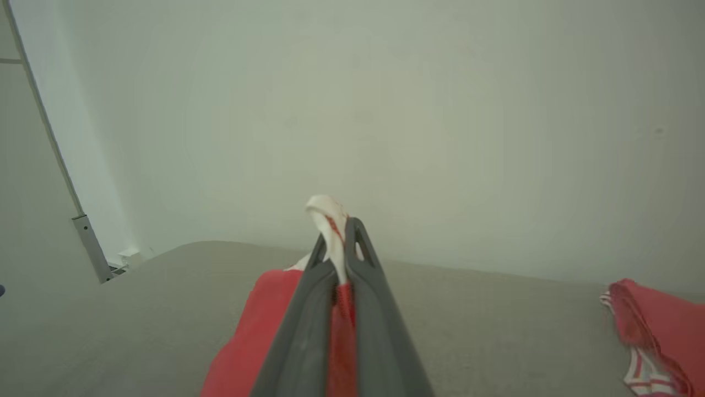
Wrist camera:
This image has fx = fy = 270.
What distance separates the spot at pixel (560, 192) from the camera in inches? 18.6 inches
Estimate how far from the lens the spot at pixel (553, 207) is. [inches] 19.1 inches
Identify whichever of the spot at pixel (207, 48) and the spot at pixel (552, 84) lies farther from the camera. The spot at pixel (207, 48)
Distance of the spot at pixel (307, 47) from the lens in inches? 22.4 inches
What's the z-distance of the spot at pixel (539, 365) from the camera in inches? 9.9 inches
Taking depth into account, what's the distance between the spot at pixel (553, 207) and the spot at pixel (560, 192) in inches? 1.2 inches
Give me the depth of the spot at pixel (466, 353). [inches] 10.7 inches
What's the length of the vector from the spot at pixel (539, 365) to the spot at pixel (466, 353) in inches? 2.6 inches
